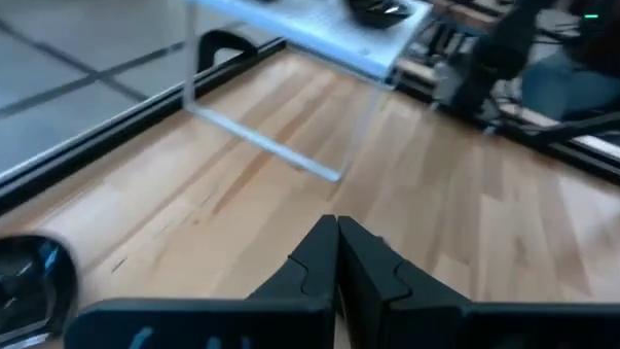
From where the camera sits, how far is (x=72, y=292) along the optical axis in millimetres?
228

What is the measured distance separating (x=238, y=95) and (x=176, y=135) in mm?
131

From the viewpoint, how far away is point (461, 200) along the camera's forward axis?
17.31 inches

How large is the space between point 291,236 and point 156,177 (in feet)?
0.503

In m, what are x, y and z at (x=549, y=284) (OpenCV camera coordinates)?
(0.268, 0.123, 0.367)

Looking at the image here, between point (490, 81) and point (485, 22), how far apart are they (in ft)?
3.104

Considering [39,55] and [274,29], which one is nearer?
[274,29]

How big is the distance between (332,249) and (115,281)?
0.818ft

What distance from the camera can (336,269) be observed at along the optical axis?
0.072 metres

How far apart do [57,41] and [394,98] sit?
2.259m

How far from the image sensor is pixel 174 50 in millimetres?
2223

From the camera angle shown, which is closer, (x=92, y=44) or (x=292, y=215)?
(x=292, y=215)

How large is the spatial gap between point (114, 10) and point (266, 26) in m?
2.775

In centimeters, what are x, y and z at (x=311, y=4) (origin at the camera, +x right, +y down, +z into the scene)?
(0.1, -19.7, 38.6)

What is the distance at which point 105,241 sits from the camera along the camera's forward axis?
11.11 inches

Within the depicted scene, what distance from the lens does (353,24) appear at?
1.216 feet

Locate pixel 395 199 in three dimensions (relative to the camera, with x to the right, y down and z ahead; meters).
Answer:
(0.105, 0.030, 0.410)

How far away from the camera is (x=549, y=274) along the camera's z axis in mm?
378

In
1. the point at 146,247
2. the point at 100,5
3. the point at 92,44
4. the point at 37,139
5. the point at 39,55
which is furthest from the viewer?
the point at 100,5

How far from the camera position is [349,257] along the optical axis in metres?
0.084

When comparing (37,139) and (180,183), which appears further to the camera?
(37,139)

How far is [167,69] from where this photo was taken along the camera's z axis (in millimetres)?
2039

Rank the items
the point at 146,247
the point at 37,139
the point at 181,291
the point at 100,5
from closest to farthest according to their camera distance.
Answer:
the point at 181,291, the point at 146,247, the point at 37,139, the point at 100,5
